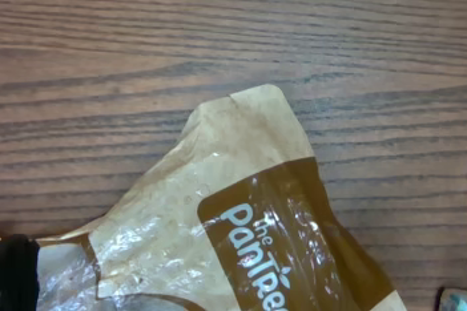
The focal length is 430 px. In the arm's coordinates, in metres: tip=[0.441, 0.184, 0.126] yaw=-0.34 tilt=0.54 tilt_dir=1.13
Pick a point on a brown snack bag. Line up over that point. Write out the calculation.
Brown snack bag: at (220, 258)
Where the gripper would land: (253, 206)
Error right in the picture: about -0.013 m
Error up in the picture: about -0.020 m
Picture right, in the arm's axes = (cos(yaw), sin(yaw)) = (cos(-0.34), sin(-0.34)) = (0.943, -0.333)
Picture up, in the arm's axes = (-sin(yaw), cos(yaw)) = (0.333, 0.943)
Move = error right * picture right + error up * picture up = -0.013 * (0.943, -0.333) + (-0.020) * (0.333, 0.943) = (-0.019, -0.015) m
New position = tip + move = (0.441, 0.184) + (-0.019, -0.015) = (0.422, 0.169) m
Length of the move = sqrt((-0.019)^2 + (-0.015)^2) = 0.024 m
Lined up to begin with (within 0.02 m)? 0.024 >= 0.02, so no
